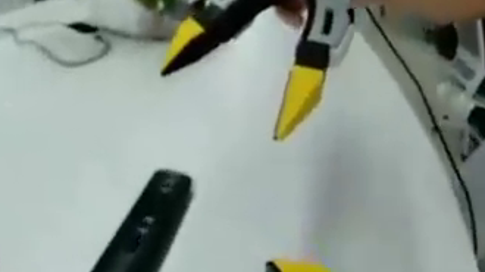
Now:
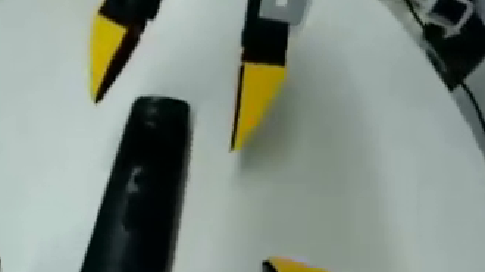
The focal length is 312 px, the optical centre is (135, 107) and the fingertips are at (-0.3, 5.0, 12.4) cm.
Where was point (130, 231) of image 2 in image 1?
[133, 254]
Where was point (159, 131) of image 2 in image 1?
[168, 194]
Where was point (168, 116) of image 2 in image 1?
[177, 184]
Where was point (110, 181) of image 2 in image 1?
[124, 223]
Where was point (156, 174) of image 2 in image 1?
[160, 222]
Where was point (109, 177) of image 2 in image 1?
[123, 220]
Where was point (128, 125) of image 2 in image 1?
[146, 188]
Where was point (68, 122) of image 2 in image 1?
[103, 176]
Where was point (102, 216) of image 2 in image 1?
[111, 245]
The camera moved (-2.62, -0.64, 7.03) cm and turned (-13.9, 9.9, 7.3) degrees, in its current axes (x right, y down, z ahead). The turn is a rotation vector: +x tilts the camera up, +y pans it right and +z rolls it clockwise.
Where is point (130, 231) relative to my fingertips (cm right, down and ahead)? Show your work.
Match in image 1: (133, 254)
Lens distortion: too large to triangulate
Estimated depth: about 14.3 cm
Right of the camera: about -0.2 cm
Down from the camera: about 6.0 cm
From the fingertips = (right, down, depth) - fingertips = (-0.2, 6.0, 14.3) - (-0.3, 5.0, 12.4) = (0.1, 1.0, 1.9) cm
Between the fingers? no
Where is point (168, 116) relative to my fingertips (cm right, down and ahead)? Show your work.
Match in image 1: (177, 184)
Lens distortion: small
Corrected for the turn = (177, 184) rotated by (13.9, -9.9, -7.3) degrees = (127, 104)
Shift in x = 127 - 168 = -41 px
Pixels from centre = 127 - 135 = -8 px
Depth = (focal length * move right - pixels from centre * move ahead) / shift = (312 * (-2.62) - (-8) * 7.03) / (-41) = (-817.44 - (-56.24)) / (-41) = -761.2 / (-41) = 18.6 cm
Right of the camera = (x - centre x) * depth / focal length = (168 - 135) * 18.6 / 312 = 2.0 cm
Down from the camera = (y - centre y) * depth / focal length = (116 - 107) * 18.6 / 312 = 0.5 cm
From the fingertips = (right, down, depth) - fingertips = (2.0, 0.5, 18.6) - (-0.3, 5.0, 12.4) = (2.3, -4.5, 6.2) cm
Between the fingers? no
